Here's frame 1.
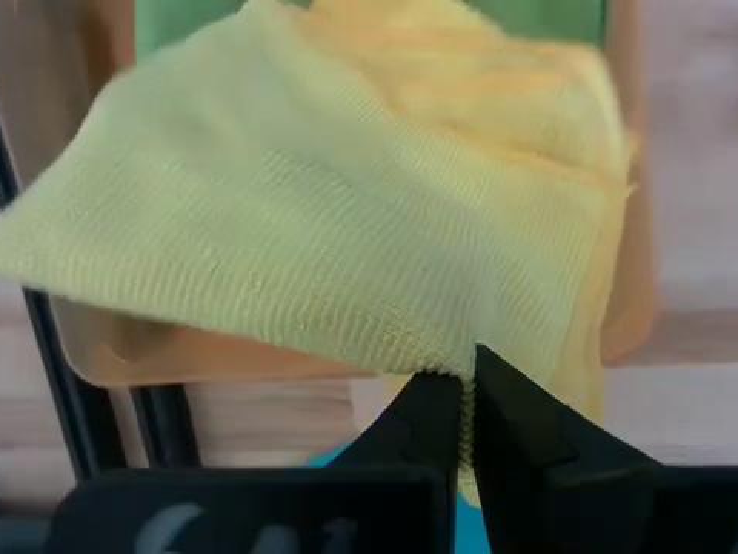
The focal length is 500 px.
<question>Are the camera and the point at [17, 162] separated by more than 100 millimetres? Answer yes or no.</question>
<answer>Yes</answer>
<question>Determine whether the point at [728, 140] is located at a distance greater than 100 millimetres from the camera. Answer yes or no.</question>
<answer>Yes</answer>
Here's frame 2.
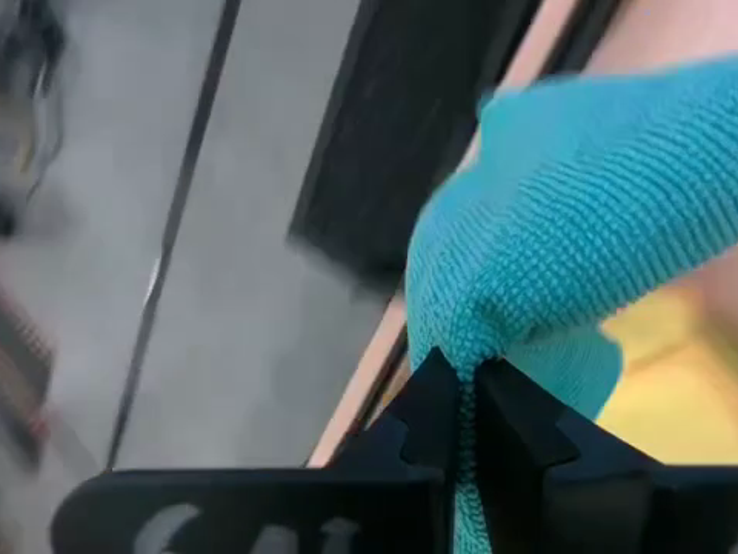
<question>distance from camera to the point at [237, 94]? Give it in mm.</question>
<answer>1703</answer>
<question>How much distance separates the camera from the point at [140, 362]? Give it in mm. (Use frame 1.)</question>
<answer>252</answer>
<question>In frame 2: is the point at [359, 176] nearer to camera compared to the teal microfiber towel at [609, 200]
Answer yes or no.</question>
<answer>No</answer>
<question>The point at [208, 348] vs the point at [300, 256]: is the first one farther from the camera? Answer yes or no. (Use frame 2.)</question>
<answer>Yes</answer>
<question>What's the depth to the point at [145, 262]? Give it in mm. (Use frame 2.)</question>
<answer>2158</answer>
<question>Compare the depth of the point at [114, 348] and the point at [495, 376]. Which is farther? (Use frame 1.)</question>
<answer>point at [114, 348]</answer>
